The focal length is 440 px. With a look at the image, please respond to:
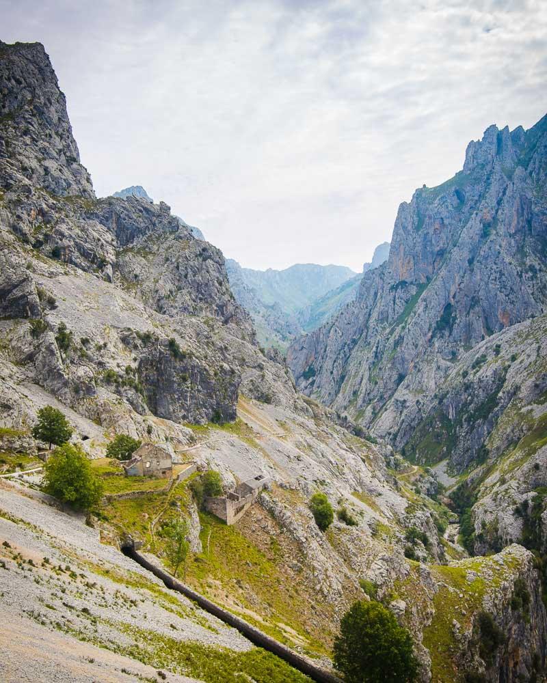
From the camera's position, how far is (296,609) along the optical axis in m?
50.8

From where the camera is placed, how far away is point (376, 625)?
41.3 m

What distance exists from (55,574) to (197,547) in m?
24.9

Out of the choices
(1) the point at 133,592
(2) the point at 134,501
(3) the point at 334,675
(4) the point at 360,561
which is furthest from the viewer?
(4) the point at 360,561

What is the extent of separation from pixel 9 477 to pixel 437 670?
56433mm

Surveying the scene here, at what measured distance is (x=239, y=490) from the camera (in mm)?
67438

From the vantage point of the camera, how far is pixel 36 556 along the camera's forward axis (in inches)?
1136

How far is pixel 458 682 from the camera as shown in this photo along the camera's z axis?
2199 inches

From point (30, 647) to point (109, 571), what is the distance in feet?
50.7

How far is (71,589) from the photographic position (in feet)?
89.6

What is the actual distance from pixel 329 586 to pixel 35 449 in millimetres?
41393

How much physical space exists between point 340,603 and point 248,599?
17.1 meters

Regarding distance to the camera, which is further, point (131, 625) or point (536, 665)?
point (536, 665)

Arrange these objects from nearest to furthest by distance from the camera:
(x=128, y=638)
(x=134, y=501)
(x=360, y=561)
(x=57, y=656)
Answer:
(x=57, y=656)
(x=128, y=638)
(x=134, y=501)
(x=360, y=561)

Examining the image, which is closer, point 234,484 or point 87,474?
point 87,474

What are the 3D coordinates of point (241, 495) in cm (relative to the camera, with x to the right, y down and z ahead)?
(-475, 2302, 6544)

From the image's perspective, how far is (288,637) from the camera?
41.5 m

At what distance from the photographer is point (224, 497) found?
195 ft

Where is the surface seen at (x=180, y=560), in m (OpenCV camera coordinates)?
(-8.84, 20.75, 41.50)

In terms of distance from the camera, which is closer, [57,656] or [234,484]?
[57,656]

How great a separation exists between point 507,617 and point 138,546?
6343 cm

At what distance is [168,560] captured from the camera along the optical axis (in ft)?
142

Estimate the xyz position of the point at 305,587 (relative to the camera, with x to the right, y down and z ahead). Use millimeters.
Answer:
(4135, 31296, 55812)
